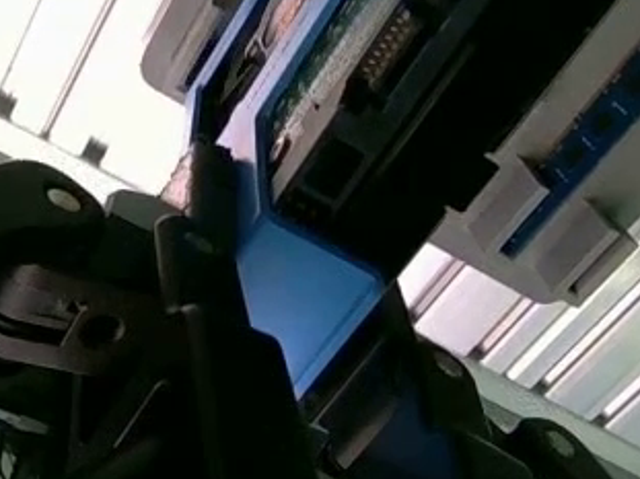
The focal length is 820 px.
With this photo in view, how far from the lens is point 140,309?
4.19 inches

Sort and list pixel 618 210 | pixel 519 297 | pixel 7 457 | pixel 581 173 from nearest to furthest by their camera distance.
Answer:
1. pixel 581 173
2. pixel 618 210
3. pixel 519 297
4. pixel 7 457

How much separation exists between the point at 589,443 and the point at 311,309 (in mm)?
334

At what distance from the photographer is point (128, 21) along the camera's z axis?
0.300 meters

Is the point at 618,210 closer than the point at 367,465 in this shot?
No

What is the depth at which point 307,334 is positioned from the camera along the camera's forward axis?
13.4cm

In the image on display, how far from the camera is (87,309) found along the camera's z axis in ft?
0.338

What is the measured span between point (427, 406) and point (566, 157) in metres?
0.228

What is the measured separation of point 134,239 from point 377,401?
0.148 ft

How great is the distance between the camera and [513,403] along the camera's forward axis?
0.402m

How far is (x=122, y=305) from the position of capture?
0.105 metres

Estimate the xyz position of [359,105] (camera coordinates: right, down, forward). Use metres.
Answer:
(0.005, -0.019, 0.121)

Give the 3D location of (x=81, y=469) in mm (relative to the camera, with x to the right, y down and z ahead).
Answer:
(-23, 22, 75)

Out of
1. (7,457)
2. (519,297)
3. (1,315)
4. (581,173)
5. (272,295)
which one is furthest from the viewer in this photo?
(7,457)

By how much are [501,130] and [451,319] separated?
0.262m

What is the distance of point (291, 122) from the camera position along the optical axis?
0.467 feet

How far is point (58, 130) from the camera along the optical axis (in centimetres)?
31.7

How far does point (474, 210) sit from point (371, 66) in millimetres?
222

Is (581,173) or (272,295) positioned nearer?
(272,295)

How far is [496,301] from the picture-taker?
0.373m

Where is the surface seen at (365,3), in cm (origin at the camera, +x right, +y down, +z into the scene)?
(0.7, -3.8, 13.5)

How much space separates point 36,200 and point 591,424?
0.366 metres

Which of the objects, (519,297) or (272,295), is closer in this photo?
(272,295)
